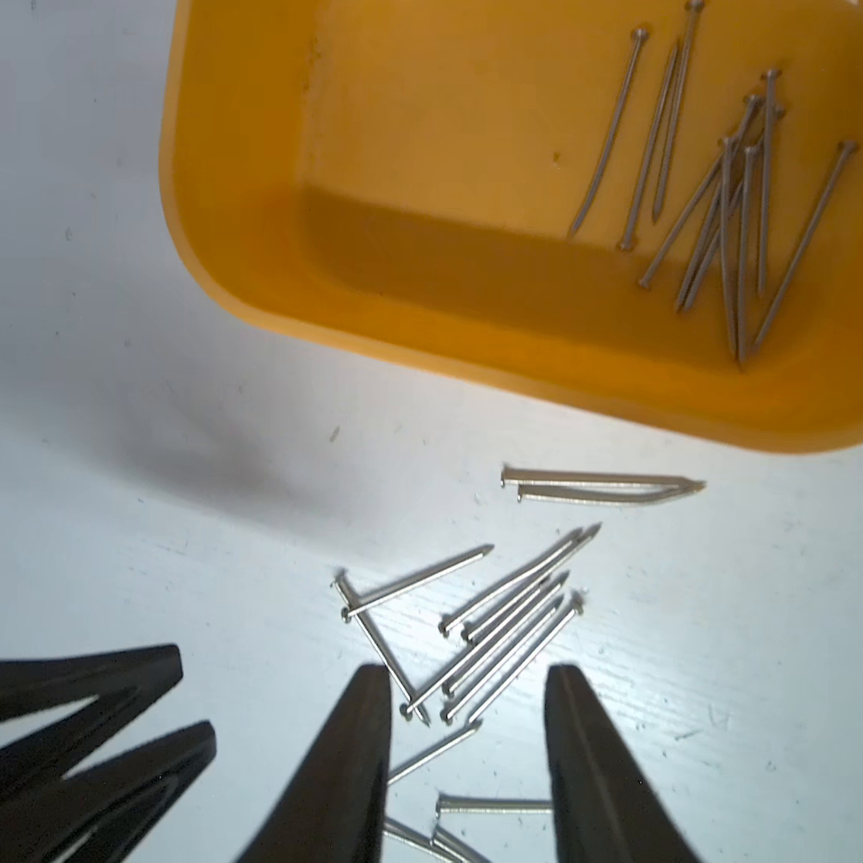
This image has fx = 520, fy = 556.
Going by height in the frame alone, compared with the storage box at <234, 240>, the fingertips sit lower.
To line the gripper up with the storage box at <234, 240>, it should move 85 millimeters to the left and 50 millimeters up.
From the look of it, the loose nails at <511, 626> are 222 millimeters from the camera.
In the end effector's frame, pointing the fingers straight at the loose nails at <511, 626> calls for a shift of 19 millimeters to the right and 94 millimeters down.
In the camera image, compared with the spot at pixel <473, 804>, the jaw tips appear higher.
